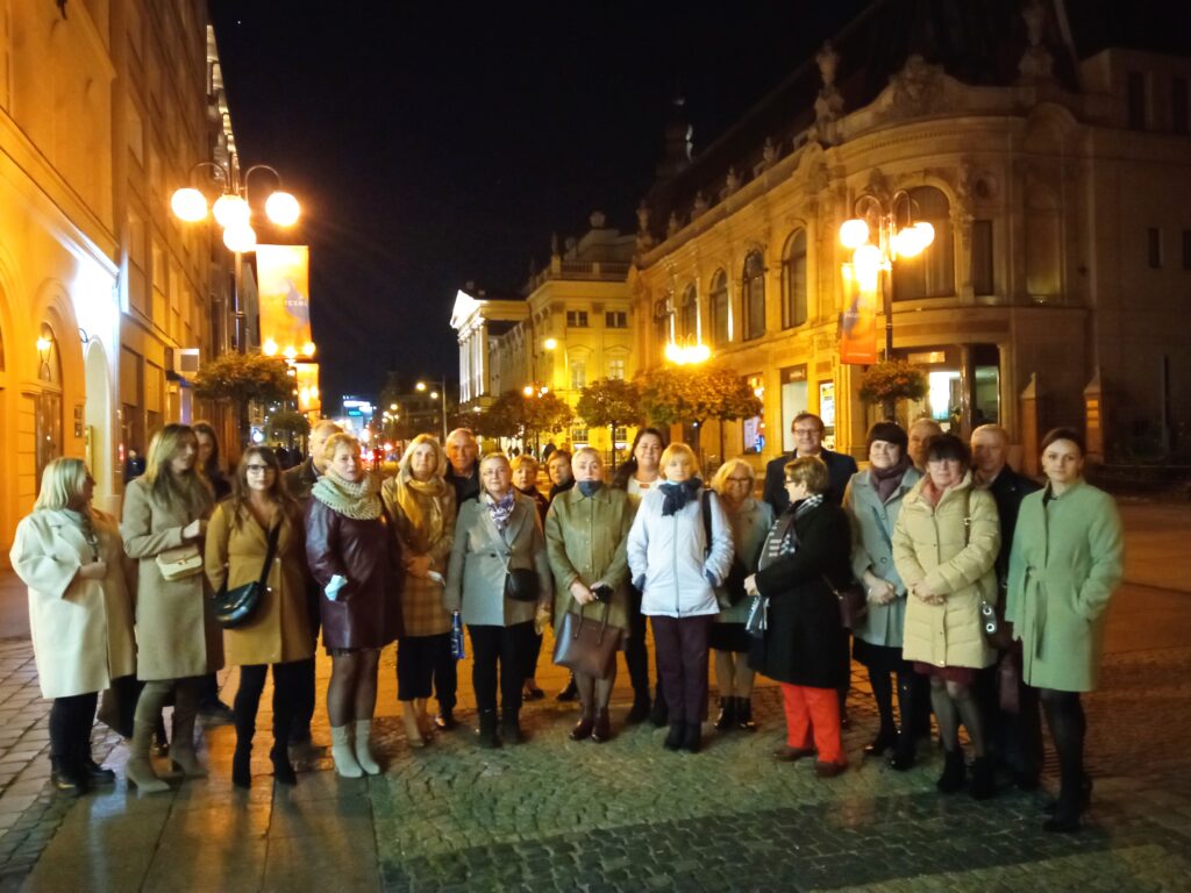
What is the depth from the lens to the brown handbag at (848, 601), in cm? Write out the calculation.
Edges: (830, 580), (849, 631)
True span parallel to the image plane ≈ 28.3 cm
Apparent span = √((849 - 830)² + (631 - 580)²) = 54 px
Focal length ≈ 930 px
Depth = focal length · true span / apparent span = 930 · 28.3 / 54 = 487.4 cm
